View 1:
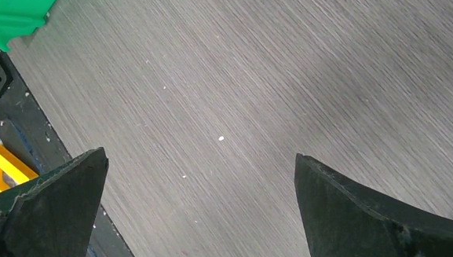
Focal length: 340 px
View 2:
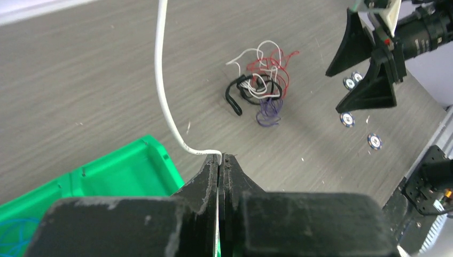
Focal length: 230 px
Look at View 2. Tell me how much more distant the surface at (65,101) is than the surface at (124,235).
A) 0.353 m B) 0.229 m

A)

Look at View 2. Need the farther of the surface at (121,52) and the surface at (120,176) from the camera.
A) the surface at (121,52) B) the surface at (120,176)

A)

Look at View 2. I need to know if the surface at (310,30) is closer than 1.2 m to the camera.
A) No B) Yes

B)

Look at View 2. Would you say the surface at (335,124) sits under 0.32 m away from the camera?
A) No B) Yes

A)

